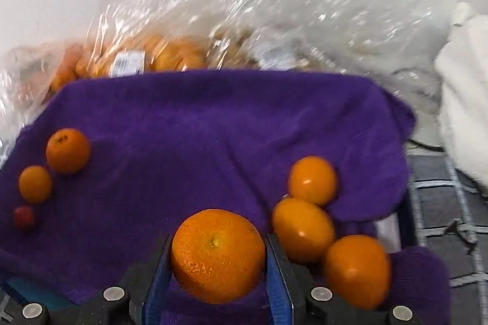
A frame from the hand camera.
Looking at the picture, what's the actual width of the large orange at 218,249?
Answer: Approximately 37mm
